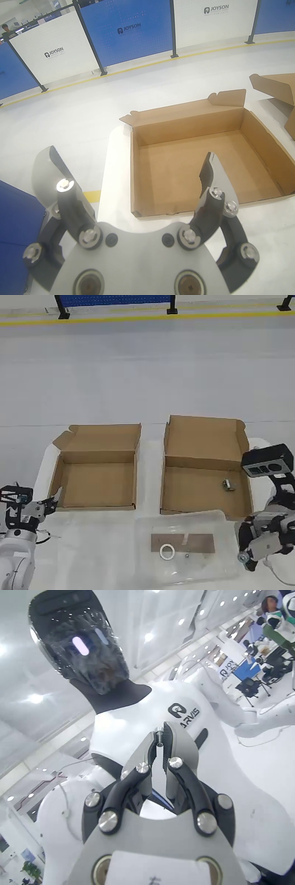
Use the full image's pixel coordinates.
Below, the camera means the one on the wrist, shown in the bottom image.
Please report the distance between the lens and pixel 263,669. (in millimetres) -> 3664mm.
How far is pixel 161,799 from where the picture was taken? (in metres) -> 0.261m.
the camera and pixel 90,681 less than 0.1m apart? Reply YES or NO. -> NO.
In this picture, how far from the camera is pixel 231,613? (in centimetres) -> 506.8cm.
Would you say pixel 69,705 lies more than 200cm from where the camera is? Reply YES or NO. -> YES.
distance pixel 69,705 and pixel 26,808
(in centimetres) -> 390.5cm.
